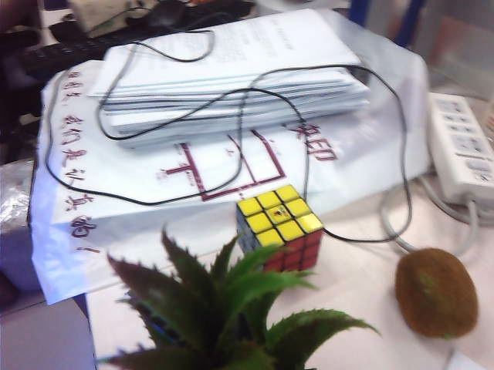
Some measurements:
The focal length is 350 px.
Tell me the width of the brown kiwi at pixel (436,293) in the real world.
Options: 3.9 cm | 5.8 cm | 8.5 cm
5.8 cm
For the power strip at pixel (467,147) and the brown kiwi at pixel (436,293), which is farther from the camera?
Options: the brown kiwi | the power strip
the power strip
